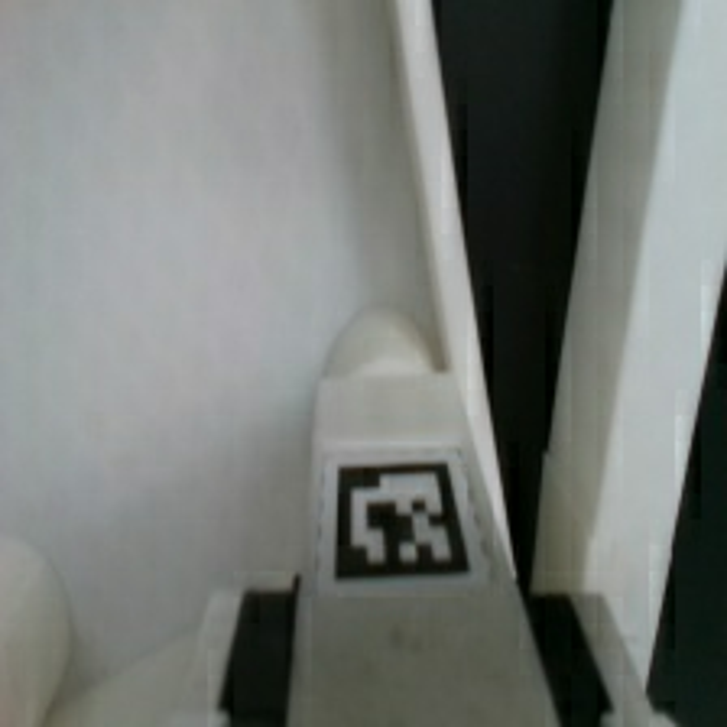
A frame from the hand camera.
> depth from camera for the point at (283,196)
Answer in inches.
5.3 in
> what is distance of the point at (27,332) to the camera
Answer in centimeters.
13.8 cm
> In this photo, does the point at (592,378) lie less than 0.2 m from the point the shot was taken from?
yep
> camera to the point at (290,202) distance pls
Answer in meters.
0.135 m
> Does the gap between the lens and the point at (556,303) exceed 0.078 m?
yep
